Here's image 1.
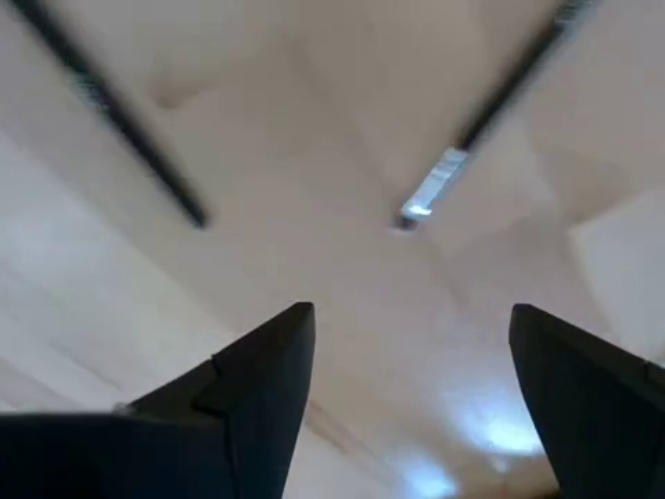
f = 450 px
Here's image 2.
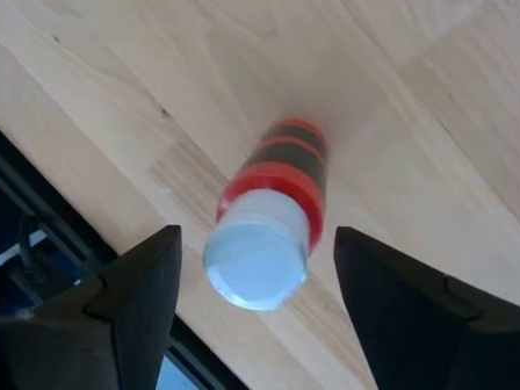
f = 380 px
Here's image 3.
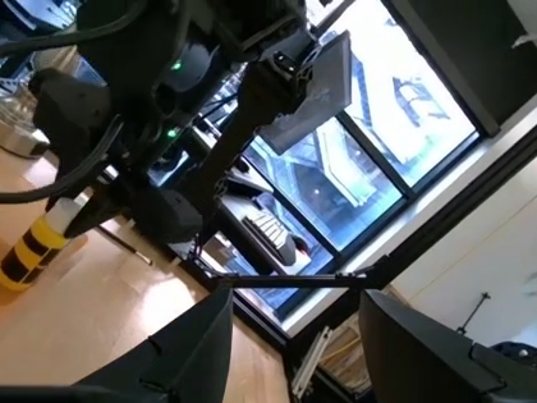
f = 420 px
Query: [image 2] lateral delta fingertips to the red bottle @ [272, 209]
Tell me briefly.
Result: Probably 1 millimetre right.
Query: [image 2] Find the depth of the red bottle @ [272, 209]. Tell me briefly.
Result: I'd estimate 97 millimetres.
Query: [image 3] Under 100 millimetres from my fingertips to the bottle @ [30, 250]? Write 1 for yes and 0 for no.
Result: 0
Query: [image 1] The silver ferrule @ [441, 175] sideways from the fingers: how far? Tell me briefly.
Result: About 13 millimetres right.
